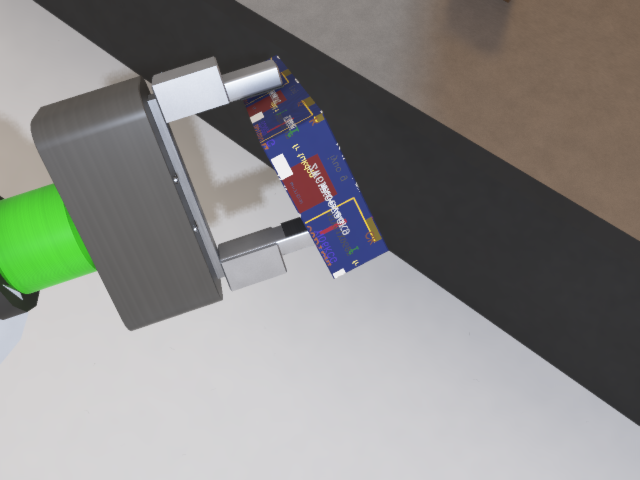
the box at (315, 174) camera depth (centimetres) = 34
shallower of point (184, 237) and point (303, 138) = point (303, 138)
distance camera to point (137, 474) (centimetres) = 62
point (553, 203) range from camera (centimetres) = 51
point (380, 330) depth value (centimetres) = 69
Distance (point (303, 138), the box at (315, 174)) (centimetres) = 2
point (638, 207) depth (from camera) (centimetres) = 163
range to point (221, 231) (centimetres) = 76
